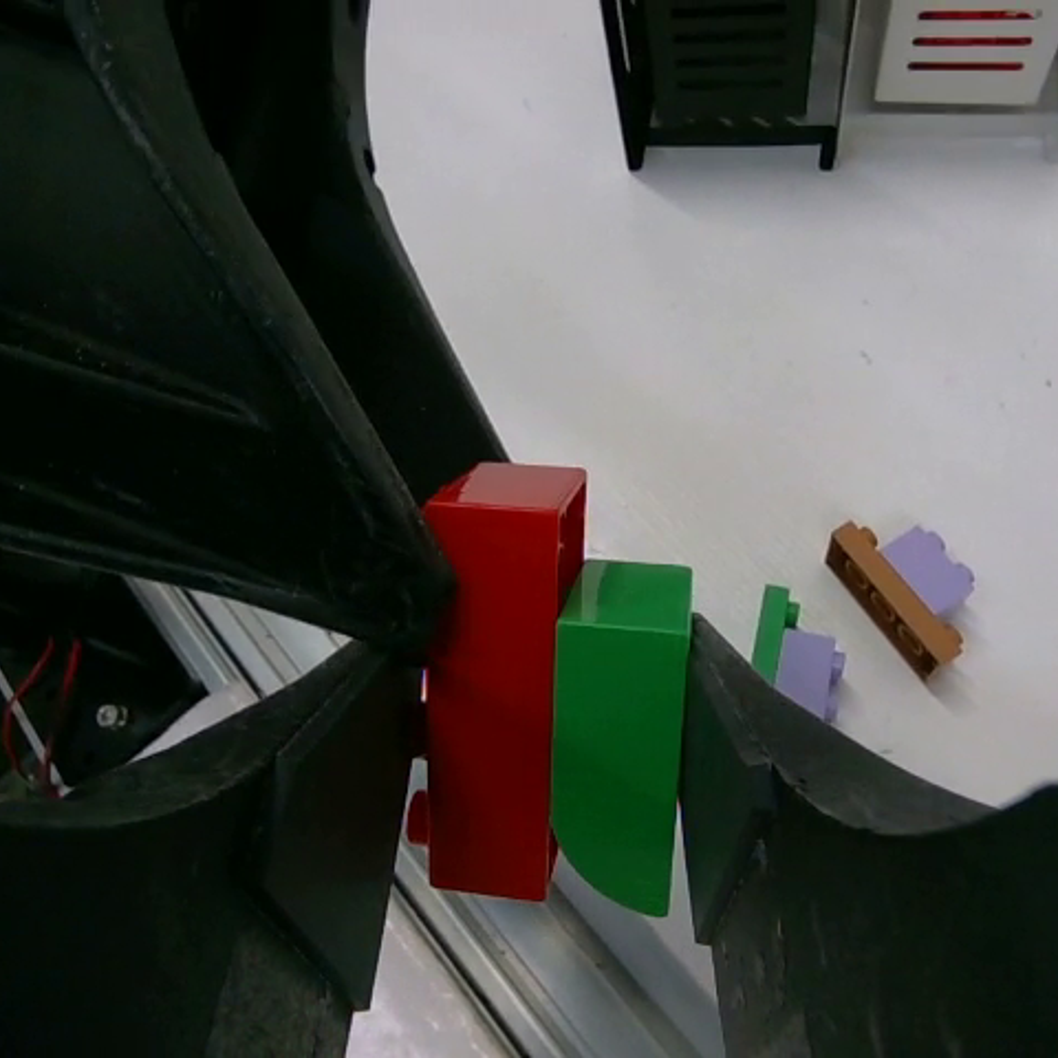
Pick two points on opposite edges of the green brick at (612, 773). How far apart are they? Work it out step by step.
Real size ~ 5.1 cm
Edge pixels: (603, 894), (628, 562)
Apparent size = sqrt((628 - 603)**2 + (894 - 562)**2) = 333 px
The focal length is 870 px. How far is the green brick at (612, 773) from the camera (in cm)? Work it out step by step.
Depth = focal length * real size / apparent size = 870 * 5.1 / 333 = 13.3 cm
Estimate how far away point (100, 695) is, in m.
0.392
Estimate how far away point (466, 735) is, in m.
0.130
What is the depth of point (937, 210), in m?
0.422
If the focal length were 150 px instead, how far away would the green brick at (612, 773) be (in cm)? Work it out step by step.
Depth = focal length * real size / apparent size = 150 * 5.1 / 333 = 2.3 cm
